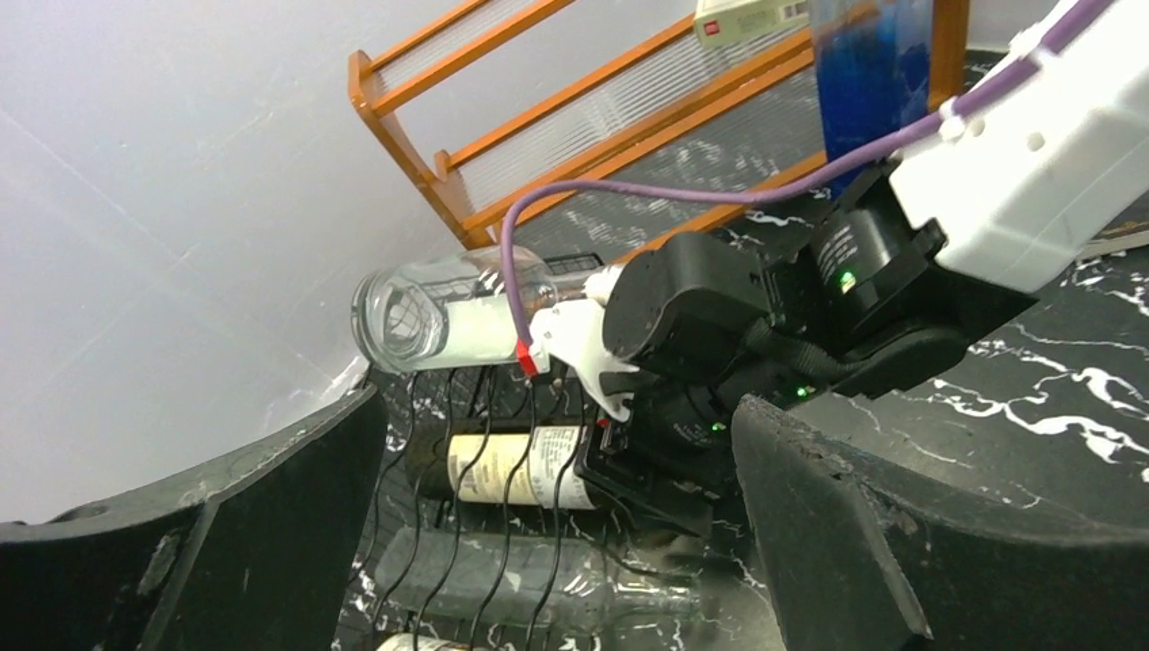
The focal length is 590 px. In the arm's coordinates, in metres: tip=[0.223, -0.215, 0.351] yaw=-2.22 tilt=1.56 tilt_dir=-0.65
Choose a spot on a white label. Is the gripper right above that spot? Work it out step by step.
White label: pixel (556, 440)
Going straight down, the gripper lands at: (756, 648)
Error right in the picture ≈ -0.110 m
Error up in the picture ≈ 0.139 m
Picture right, in the arm's axes = (cos(yaw), sin(yaw)) = (cos(-2.22), sin(-2.22)) = (-0.605, -0.797)
Picture up, in the arm's axes = (-sin(yaw), cos(yaw)) = (0.797, -0.605)
Move = error right × picture right + error up × picture up = -0.110 × (-0.605, -0.797) + 0.139 × (0.797, -0.605) = (0.177, 0.004) m
Goal = tip + move = (0.223, -0.215) + (0.177, 0.004) = (0.400, -0.211) m
Distance to move = √(0.177² + 0.004²) = 0.177 m
Lined up (within 0.02 m)? 0.177 ≥ 0.02, so no
